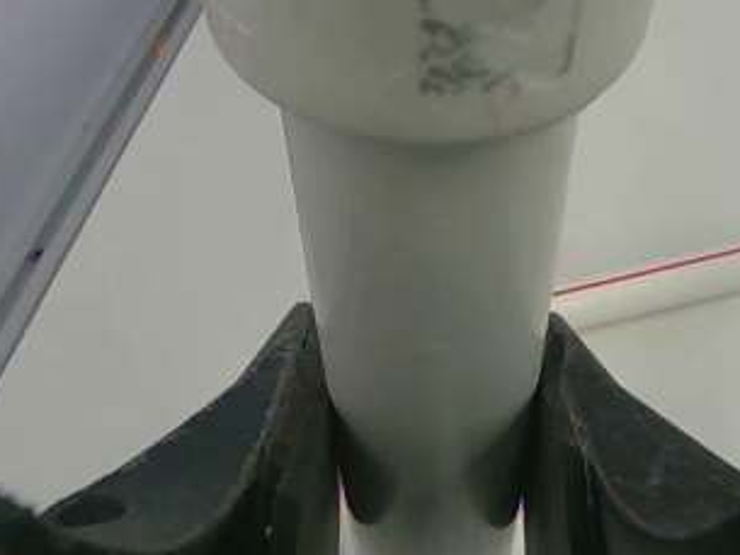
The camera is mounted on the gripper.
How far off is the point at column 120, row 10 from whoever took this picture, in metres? 0.63
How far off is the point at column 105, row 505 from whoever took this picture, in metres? 0.08
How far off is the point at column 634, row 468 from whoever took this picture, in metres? 0.08
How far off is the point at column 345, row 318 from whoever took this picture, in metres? 0.10
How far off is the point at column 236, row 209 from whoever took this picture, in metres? 0.52
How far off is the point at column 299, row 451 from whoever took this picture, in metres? 0.10
